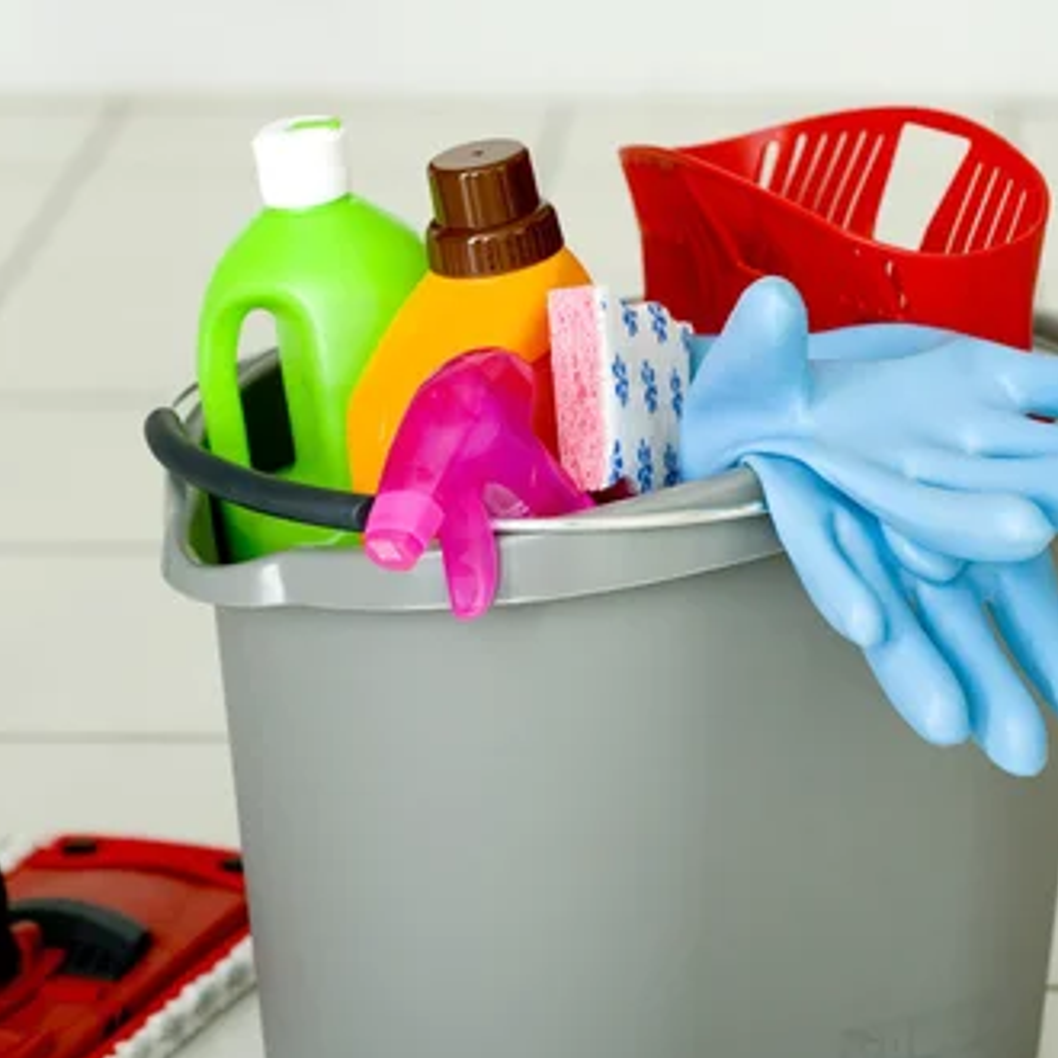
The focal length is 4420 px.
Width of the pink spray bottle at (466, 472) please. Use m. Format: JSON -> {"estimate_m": 0.10}
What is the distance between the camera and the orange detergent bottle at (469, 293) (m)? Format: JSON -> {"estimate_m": 1.72}
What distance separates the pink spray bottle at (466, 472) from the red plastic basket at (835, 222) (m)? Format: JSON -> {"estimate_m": 0.33}
